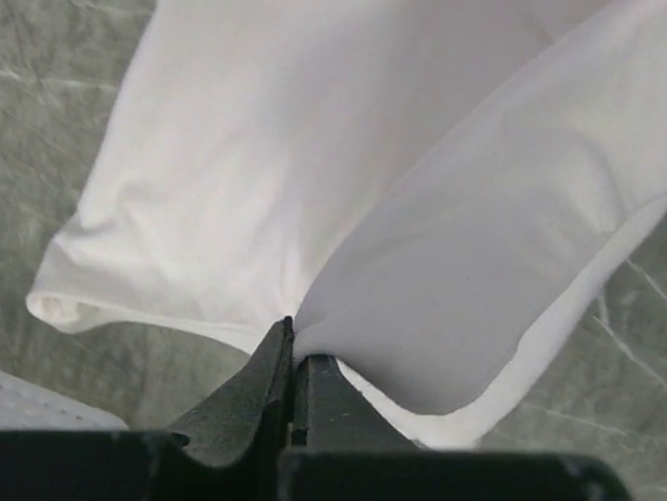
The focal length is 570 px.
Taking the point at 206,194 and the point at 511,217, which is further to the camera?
the point at 206,194

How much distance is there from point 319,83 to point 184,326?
14.0 cm

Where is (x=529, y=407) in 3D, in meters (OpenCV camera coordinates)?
(0.104, 0.083, 0.300)

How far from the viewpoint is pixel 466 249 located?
0.154 metres

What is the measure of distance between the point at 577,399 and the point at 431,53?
0.626 feet

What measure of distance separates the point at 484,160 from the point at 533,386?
0.177 metres

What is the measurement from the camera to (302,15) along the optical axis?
0.233m

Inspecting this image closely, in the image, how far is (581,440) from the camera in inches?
12.04

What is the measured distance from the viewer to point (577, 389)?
293 millimetres

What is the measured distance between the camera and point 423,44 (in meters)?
0.234

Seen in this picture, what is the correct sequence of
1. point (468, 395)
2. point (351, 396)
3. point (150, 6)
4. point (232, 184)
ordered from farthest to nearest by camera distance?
point (232, 184) → point (150, 6) → point (468, 395) → point (351, 396)

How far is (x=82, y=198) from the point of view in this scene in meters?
0.259

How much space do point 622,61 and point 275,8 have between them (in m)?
0.132

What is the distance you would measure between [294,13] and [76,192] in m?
0.134

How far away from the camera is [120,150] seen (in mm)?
259

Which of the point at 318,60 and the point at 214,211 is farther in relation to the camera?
the point at 214,211

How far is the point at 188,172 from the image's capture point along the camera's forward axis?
263 millimetres

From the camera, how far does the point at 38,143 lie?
263 millimetres

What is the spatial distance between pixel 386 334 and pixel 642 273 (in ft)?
0.603

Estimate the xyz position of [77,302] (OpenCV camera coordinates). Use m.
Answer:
(-0.117, 0.024, 0.258)

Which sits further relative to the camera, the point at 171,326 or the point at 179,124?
the point at 171,326

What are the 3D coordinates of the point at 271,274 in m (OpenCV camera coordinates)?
(-0.030, 0.012, 0.280)

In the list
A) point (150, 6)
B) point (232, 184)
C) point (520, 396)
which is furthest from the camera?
point (520, 396)
